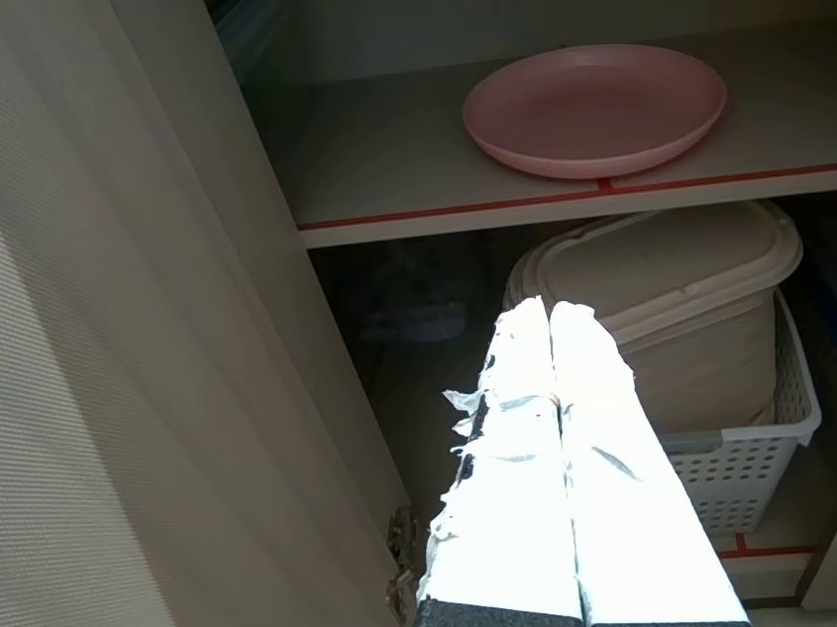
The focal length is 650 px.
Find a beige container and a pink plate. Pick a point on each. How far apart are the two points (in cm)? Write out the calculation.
Beige container: at (676, 273), depth ≈ 52.0 cm
Pink plate: at (587, 112), depth ≈ 52.7 cm
Offset in the image plane ≈ 15.1 cm
Depth offset = 52.7 - 52.0 = 0.7 cm
Straight-line distance = sqrt(offset in the image plane^2 + depth offset^2) = sqrt(15.1^2 + 0.7^2) = 15.1 cm
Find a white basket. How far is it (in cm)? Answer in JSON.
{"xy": [728, 462], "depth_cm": 58.9}
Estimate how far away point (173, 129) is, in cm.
30.0
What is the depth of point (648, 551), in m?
0.07
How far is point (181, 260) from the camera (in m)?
0.30
